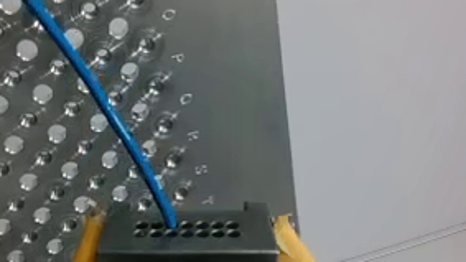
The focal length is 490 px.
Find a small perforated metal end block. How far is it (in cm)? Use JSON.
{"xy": [218, 251], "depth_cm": 10.8}
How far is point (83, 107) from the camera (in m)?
0.227
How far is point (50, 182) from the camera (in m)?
0.239
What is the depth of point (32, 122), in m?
0.225
